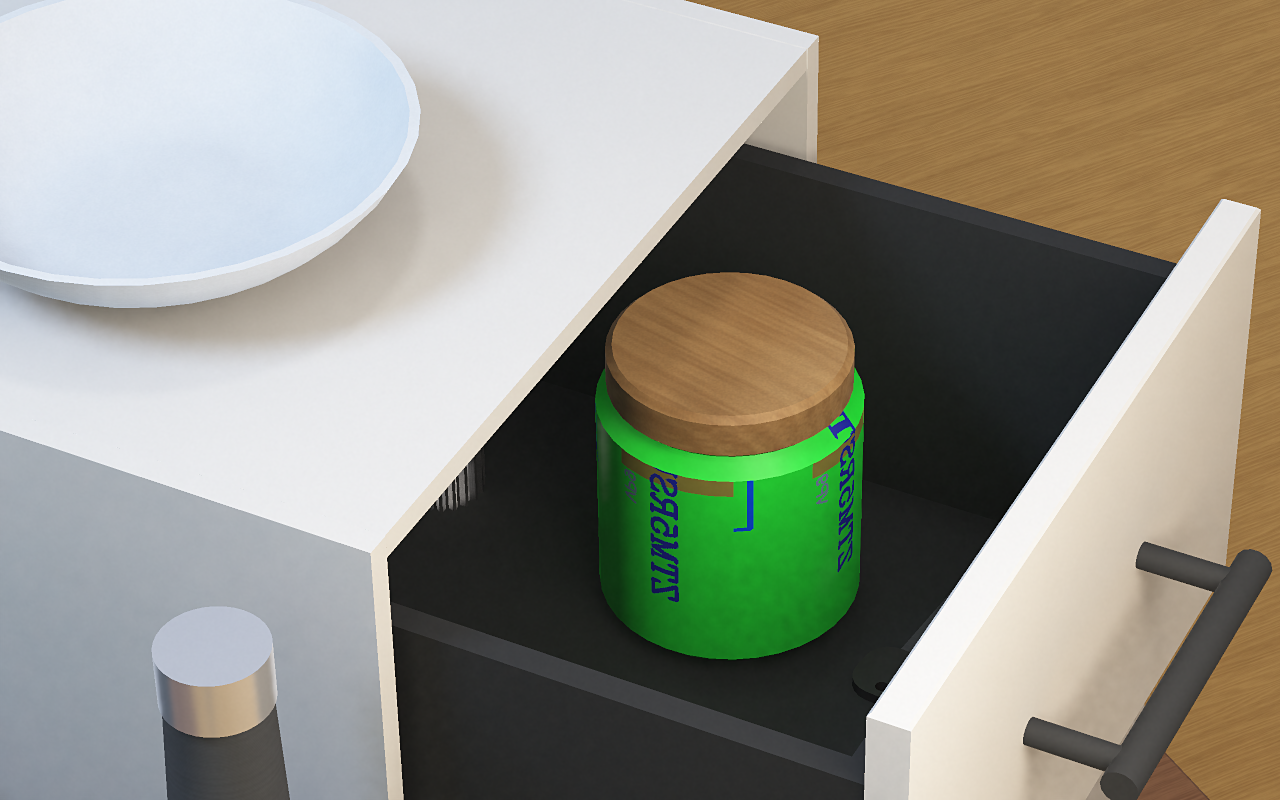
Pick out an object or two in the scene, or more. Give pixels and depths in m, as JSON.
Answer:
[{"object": "bowl", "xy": [189, 144], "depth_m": 1.159}]

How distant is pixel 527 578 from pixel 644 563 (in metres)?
0.062

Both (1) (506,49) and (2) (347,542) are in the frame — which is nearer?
(2) (347,542)

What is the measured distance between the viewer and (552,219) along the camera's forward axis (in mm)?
1134

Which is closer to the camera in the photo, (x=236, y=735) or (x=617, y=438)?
(x=236, y=735)

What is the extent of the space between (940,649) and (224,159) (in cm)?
27.7

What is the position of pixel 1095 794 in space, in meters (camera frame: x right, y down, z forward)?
(0.142, 0.123, 1.258)

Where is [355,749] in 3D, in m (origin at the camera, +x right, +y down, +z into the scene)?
(-0.075, 0.093, 1.068)

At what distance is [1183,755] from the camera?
2300 millimetres

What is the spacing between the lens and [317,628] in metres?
1.047

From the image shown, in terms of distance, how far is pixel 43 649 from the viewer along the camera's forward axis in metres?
1.107

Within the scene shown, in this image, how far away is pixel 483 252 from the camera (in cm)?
112.2

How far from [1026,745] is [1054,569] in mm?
53

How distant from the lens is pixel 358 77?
115.0 centimetres

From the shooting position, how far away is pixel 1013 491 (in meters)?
1.244

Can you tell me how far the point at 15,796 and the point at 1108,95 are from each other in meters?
1.782

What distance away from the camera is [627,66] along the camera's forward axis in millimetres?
1195

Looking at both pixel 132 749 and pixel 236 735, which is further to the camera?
pixel 132 749
